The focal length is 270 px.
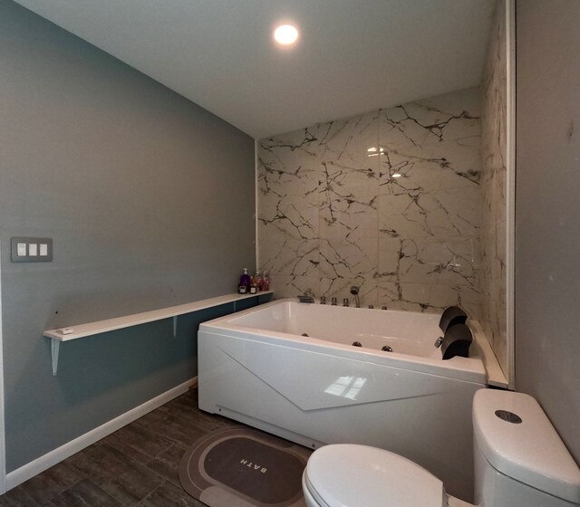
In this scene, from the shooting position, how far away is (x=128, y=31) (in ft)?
5.06

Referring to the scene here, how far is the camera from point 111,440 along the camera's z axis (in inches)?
65.1

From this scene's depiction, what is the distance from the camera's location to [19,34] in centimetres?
135

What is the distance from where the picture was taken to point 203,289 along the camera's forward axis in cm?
239

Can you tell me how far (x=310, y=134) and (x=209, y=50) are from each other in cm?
132

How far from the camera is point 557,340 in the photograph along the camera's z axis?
0.77 metres

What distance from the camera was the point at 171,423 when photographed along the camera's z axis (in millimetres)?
1820

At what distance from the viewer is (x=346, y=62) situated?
1812 millimetres

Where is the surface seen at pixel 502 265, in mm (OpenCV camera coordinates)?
(1018, 59, 1285)

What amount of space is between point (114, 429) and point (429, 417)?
1.89 m

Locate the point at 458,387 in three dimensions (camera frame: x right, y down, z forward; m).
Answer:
(0.77, 0.62, 1.24)

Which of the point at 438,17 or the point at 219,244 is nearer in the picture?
the point at 438,17

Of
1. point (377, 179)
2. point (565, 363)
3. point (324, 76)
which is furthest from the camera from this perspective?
point (377, 179)

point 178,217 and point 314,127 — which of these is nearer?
point 178,217

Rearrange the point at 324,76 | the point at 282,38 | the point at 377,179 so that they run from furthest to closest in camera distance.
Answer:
1. the point at 377,179
2. the point at 324,76
3. the point at 282,38

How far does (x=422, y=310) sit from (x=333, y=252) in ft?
3.13

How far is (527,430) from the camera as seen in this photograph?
0.75 meters

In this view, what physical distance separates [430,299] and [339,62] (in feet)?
6.39

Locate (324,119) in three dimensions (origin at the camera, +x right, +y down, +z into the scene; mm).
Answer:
(343, -1324, 2639)

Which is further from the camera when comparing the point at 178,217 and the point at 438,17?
the point at 178,217

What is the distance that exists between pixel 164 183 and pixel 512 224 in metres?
2.16

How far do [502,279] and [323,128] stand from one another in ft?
7.00

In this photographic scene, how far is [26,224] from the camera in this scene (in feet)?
4.48
